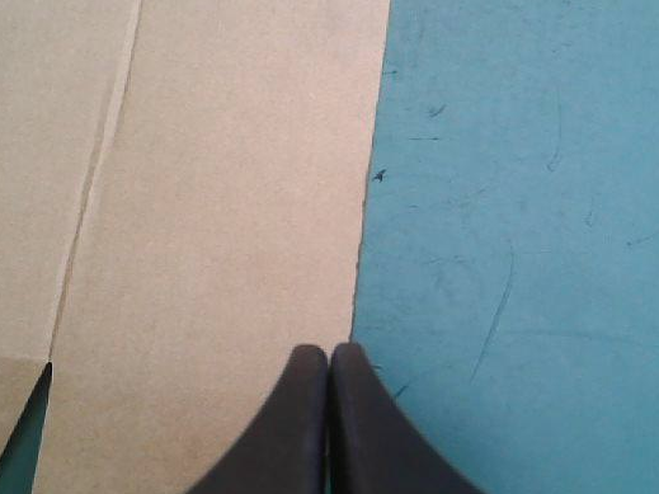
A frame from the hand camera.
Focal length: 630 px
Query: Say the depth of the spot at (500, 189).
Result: That's 8.9 in.
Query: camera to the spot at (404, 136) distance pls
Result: Its depth is about 9.1 in.
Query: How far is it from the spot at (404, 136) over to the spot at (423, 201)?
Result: About 1.0 in apart.
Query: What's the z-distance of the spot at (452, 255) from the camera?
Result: Roughly 8.8 in.
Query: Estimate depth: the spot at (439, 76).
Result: Depth: 9.3 in.
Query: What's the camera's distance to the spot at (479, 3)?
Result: It's roughly 9.5 in from the lens.
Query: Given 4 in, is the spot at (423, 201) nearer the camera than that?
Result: nope
